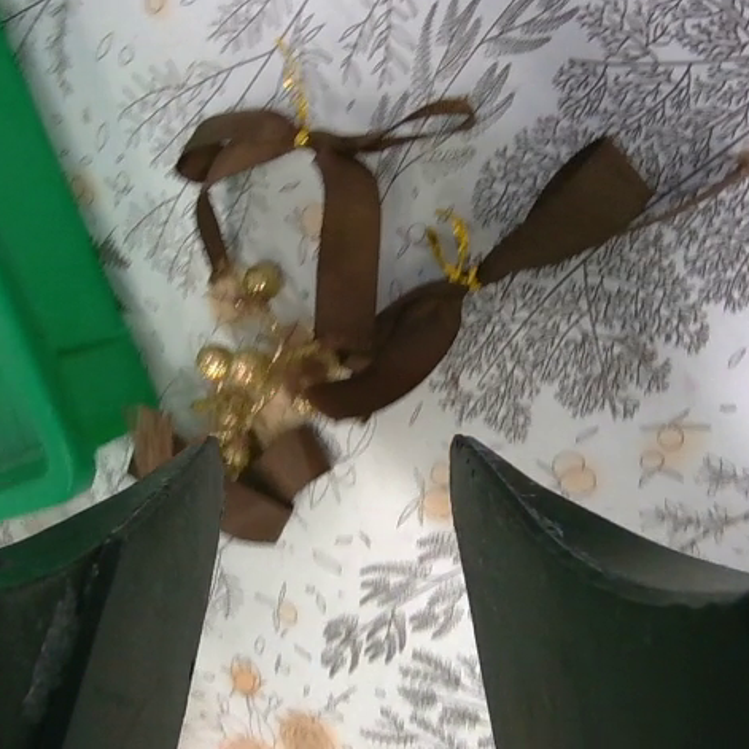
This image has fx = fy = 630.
**Question:** is the gripper more than 5 centimeters off target relative to the small gold ball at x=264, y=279?
**Answer:** no

**Question:** Is 20 centimeters of forward travel enough to carry the fingertips beyond the point where they line up with the small gold ball?
**Answer:** yes

